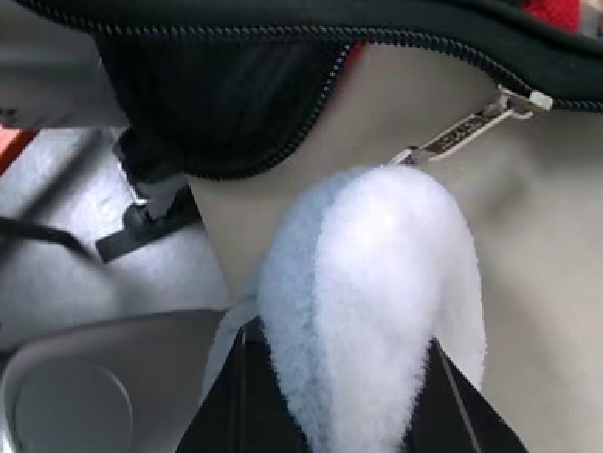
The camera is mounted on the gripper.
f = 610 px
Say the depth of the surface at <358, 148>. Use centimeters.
About 16.0 centimeters
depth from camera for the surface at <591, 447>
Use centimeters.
About 14.8 centimeters
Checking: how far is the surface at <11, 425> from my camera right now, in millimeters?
About 243 millimeters
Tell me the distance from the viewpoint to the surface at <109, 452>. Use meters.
About 0.267 meters
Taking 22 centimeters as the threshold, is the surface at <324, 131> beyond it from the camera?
No
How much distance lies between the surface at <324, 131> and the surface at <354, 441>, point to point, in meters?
About 0.111 meters
